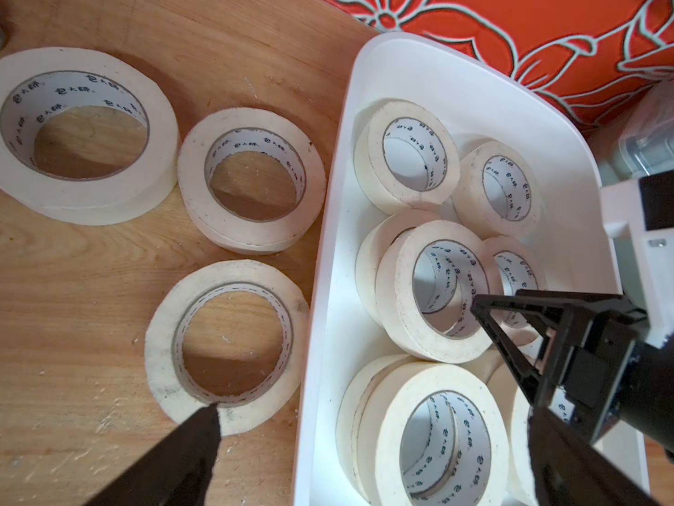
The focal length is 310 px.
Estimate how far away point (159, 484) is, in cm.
7.2
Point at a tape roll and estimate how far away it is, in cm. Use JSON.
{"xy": [38, 83], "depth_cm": 21.5}
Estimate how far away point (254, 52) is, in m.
0.324
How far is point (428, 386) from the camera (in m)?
0.231
